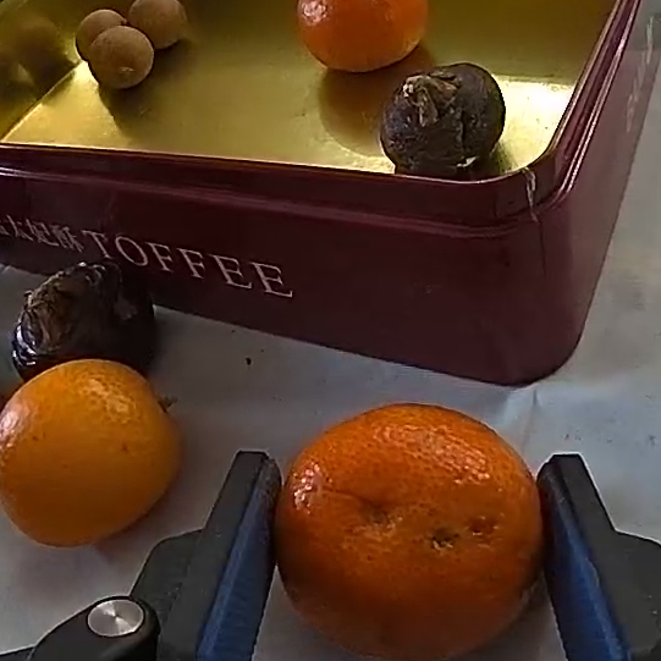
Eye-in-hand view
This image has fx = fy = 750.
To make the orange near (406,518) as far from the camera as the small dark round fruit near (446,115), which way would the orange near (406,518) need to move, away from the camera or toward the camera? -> away from the camera
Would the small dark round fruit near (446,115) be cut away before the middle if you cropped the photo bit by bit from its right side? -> yes
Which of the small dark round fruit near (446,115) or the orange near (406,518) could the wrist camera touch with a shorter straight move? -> the orange
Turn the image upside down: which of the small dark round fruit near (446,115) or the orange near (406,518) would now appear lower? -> the small dark round fruit
